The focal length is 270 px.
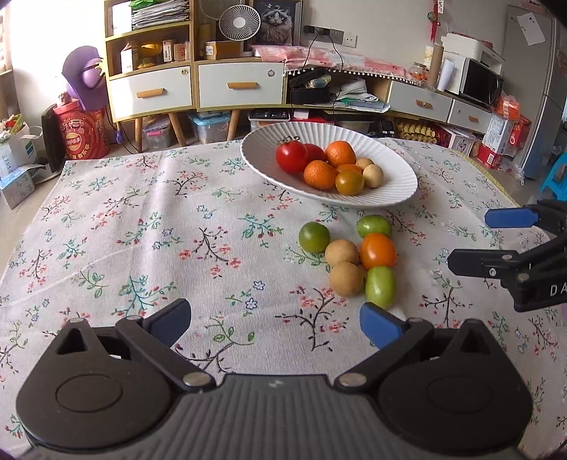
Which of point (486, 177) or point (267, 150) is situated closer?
point (267, 150)

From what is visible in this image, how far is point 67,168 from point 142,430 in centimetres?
45.2

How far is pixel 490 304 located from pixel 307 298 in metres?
0.18

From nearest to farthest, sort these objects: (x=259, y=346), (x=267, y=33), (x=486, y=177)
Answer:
1. (x=259, y=346)
2. (x=486, y=177)
3. (x=267, y=33)

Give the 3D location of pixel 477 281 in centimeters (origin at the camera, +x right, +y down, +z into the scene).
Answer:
(20.5, 4.0, 20.8)

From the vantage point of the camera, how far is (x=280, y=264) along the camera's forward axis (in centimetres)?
22.2

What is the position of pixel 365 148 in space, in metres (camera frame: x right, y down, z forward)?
(0.128, -0.133, 0.342)

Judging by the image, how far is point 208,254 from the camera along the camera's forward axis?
224mm

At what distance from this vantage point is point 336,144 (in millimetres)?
303

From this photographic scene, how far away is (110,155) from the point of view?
3.497 ft

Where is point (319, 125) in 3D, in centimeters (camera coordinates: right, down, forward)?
(6.5, -17.3, 36.1)

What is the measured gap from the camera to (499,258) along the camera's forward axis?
0.11m

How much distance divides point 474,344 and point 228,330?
0.15 metres

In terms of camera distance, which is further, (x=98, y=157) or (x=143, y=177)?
(x=98, y=157)

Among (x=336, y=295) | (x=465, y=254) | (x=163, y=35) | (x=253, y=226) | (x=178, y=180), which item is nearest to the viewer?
(x=465, y=254)

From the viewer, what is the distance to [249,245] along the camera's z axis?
0.23m

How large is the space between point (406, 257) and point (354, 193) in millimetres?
87

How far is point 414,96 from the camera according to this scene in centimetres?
107.9

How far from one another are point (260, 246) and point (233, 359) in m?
0.11

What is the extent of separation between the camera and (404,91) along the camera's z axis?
1.06 m

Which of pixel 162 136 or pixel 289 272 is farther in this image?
pixel 162 136

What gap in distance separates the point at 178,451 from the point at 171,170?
331 millimetres

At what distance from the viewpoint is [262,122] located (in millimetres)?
1122
